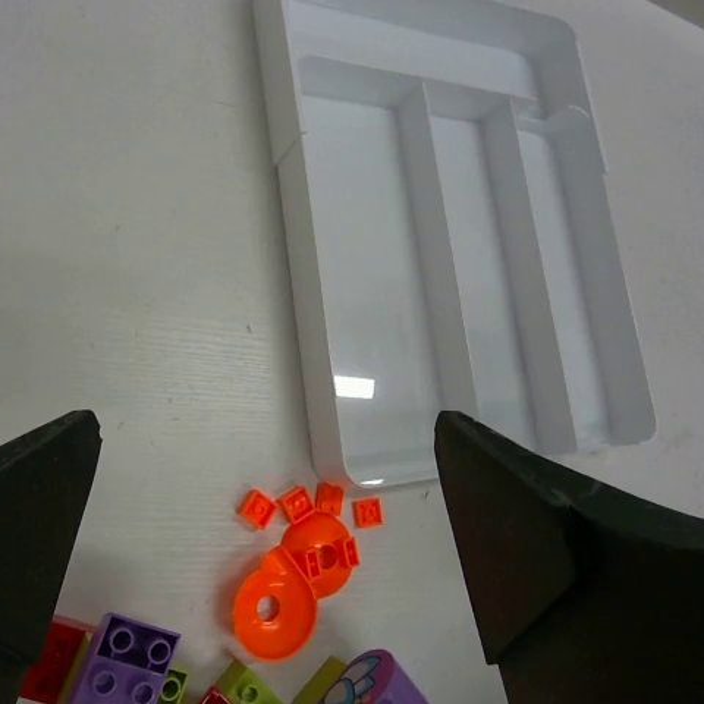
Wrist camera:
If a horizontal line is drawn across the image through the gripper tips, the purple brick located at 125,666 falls below it.
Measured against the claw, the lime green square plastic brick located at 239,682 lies left.
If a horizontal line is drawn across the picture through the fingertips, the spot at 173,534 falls below it.
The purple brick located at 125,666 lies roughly 143 mm from the fingertips.
